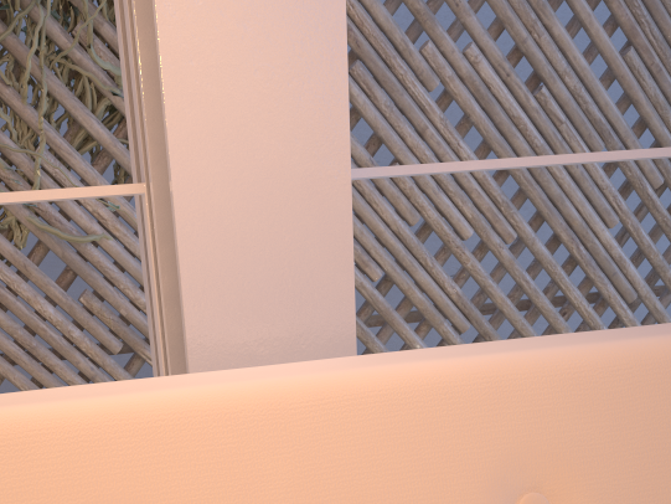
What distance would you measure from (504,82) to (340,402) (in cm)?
247

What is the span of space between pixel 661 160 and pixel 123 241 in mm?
1474

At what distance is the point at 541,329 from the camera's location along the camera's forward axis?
14.5 feet

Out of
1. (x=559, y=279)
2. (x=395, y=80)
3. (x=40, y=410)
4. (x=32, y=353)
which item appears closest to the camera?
(x=40, y=410)

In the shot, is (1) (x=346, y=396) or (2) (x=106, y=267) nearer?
(1) (x=346, y=396)

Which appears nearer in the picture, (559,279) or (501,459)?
(501,459)

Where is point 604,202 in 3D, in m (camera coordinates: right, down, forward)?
(0.69, -0.10, 3.05)

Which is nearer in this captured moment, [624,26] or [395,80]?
[395,80]

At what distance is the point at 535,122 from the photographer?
9.76 ft

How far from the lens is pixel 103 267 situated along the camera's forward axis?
2.45 meters

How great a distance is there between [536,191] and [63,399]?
8.30 feet

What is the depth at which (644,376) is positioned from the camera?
597 mm

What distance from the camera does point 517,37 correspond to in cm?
295

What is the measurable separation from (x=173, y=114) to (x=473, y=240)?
3.49 m

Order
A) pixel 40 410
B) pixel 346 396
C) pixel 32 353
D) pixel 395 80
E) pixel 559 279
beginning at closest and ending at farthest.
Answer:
pixel 40 410 < pixel 346 396 < pixel 32 353 < pixel 395 80 < pixel 559 279

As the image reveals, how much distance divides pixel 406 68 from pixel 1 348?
44.9 inches

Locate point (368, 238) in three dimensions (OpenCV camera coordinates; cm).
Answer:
(8, -2, 274)

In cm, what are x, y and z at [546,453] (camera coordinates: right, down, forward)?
(11, 10, 56)

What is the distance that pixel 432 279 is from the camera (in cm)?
283

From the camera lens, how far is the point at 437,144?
2836 mm

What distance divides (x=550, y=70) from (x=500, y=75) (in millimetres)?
131

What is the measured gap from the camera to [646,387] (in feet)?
1.95

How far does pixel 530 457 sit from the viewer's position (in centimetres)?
56
